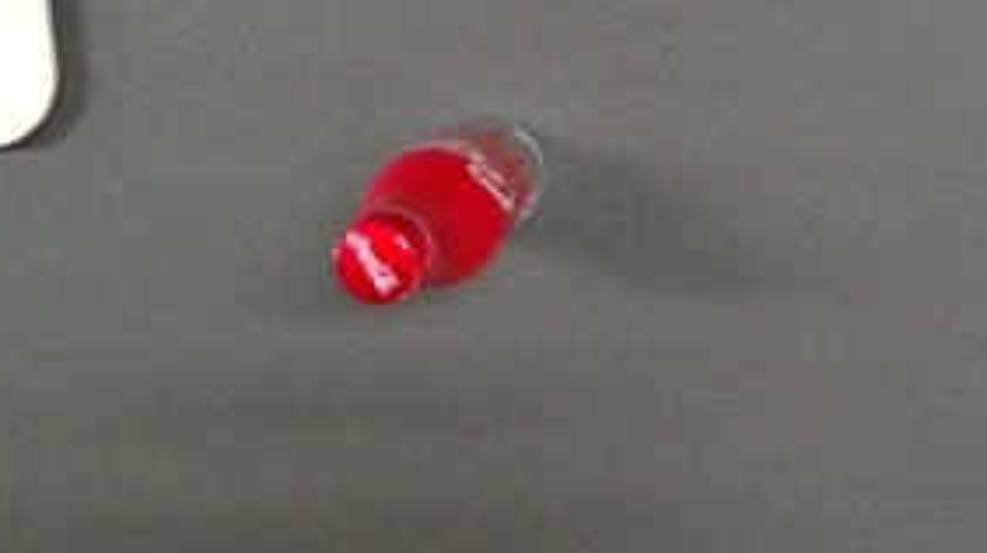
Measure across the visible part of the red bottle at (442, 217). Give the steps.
Real span ≈ 5.0 cm
Endpoints: (389, 163), (485, 260)
Span in the image = √((485 - 389)² + (260 - 163)²) = 136 px
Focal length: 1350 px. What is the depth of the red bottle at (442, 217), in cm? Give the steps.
Depth = focal length × real span / span in the image = 1350 × 5.0 / 136 = 49.6 cm
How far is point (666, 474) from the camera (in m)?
0.63
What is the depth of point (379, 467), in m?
0.64
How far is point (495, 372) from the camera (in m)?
0.63
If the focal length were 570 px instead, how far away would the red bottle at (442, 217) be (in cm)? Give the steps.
Depth = focal length × real span / span in the image = 570 × 5.0 / 136 = 21.0 cm
